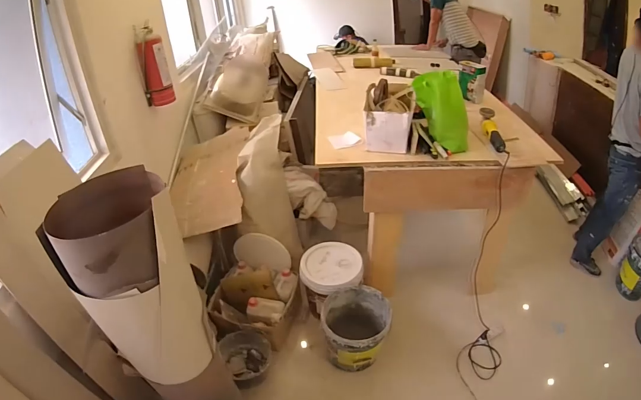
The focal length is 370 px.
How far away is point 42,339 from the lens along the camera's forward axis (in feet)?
2.808

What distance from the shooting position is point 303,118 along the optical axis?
2.637 metres

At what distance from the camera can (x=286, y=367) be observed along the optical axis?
5.141ft

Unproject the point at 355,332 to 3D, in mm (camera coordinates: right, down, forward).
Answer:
(173, 594, 1572)

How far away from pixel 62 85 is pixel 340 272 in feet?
4.937

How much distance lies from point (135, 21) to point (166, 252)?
1430 millimetres

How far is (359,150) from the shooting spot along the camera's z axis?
156.4cm

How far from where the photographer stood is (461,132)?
1.439 metres

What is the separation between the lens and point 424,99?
1.506m

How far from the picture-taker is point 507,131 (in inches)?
59.19

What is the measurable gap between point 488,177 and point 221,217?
1.197 m

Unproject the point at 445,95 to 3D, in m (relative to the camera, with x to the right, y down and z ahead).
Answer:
(0.515, -0.413, 1.365)

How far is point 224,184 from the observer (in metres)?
1.690

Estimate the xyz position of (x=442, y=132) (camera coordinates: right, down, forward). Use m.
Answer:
(0.528, -0.285, 1.480)

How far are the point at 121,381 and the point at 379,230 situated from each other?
4.108 feet

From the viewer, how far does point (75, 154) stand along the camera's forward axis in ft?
4.556

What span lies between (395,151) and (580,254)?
4.883 feet
